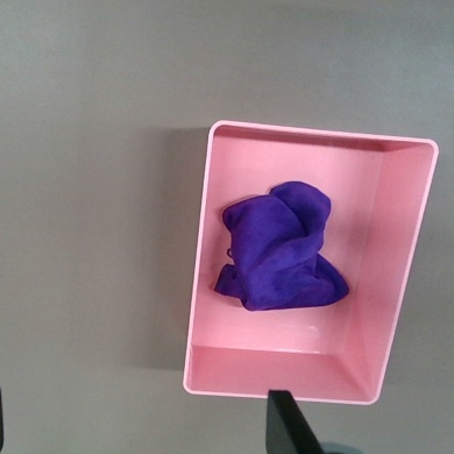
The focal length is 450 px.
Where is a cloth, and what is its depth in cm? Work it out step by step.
Pixel: (277, 247)
Edge pixels: (262, 195), (286, 309)
Apparent size = sqrt((286 - 262)^2 + (309 - 195)^2) = 116 px
True size ≈ 15.0 cm
Depth = focal length * true size / apparent size = 450 * 15.0 / 116 = 58.2 cm
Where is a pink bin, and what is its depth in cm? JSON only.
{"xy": [399, 257], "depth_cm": 51.0}
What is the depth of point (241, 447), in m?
0.683
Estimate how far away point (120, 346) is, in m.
0.635
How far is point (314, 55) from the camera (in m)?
0.532
